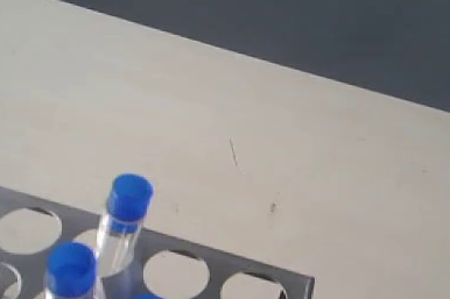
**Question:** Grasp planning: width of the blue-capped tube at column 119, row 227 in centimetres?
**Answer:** 1.2 cm

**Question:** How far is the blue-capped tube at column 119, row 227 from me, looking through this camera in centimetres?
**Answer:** 16.4 cm

